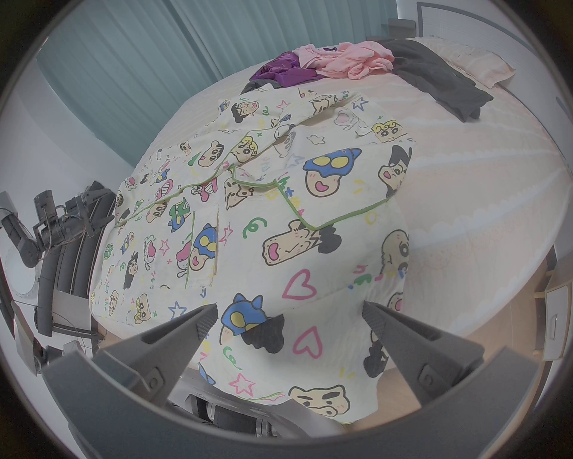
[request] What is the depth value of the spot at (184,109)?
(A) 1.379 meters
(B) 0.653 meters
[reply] B
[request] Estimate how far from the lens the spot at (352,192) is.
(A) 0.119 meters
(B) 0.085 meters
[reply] A
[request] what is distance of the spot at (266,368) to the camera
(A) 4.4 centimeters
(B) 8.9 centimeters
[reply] B
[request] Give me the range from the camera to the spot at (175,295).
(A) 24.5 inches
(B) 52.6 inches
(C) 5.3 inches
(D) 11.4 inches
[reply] C
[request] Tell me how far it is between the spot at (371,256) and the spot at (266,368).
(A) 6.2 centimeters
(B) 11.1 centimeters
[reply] B
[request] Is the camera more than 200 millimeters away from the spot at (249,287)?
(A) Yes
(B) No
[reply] B
